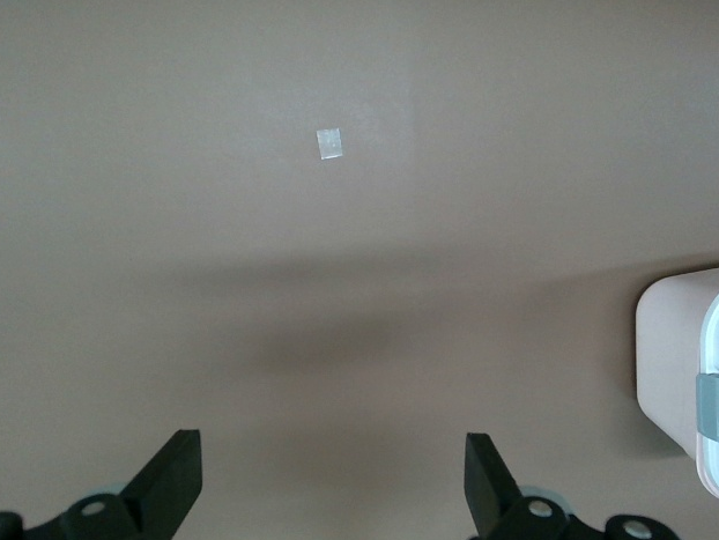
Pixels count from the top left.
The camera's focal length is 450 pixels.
(1) Can you tell if the spot located at (333, 455) is more than 31 cm away from the camera?
Solution: yes
(2) What's the camera's distance to the spot at pixel (417, 125)? Give it in cm.
Solution: around 47.9 cm
(3) Are the camera and the spot at pixel (501, 322) more than 90 cm apart?
Solution: no
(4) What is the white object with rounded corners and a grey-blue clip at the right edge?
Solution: A plastic container
(5) What's the range from the camera to the spot at pixel (625, 167)? Give it in cm.
Solution: around 50.9 cm
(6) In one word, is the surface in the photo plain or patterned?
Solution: Plain
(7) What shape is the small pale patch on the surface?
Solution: Roughly rectangular
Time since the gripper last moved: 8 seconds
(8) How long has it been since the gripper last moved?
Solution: It has been 8 seconds since the gripper last moved.
